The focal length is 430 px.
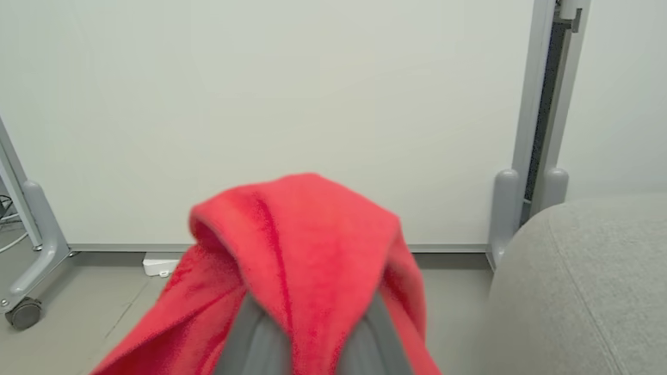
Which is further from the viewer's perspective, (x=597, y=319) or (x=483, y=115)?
(x=483, y=115)

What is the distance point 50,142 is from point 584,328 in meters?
0.909

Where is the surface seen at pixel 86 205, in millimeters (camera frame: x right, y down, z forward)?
(-526, 39, 863)

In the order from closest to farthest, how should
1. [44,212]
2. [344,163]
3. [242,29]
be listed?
[242,29]
[344,163]
[44,212]

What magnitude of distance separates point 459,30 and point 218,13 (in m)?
0.372

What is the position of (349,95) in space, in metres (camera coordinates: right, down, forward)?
(0.025, -0.152, 0.700)

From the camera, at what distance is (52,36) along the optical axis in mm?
693

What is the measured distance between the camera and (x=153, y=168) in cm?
80.3

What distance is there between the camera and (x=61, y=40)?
2.279ft

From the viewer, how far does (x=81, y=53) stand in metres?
0.704

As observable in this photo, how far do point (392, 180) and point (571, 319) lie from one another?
0.457 metres

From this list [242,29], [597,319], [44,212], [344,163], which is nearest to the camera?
[597,319]

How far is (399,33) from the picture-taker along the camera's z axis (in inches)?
25.45

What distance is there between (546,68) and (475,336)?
1.501ft

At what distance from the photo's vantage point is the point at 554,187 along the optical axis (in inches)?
29.19

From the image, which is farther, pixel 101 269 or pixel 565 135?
pixel 101 269

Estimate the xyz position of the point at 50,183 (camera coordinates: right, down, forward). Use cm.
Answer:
(-59.4, -0.8, 84.5)

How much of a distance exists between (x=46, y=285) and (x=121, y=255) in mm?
169

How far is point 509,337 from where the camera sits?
1.408ft

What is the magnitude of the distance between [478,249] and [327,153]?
35.5 cm

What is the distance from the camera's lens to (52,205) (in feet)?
2.860

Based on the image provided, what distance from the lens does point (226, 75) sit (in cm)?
70.1

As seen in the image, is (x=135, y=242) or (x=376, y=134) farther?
(x=135, y=242)
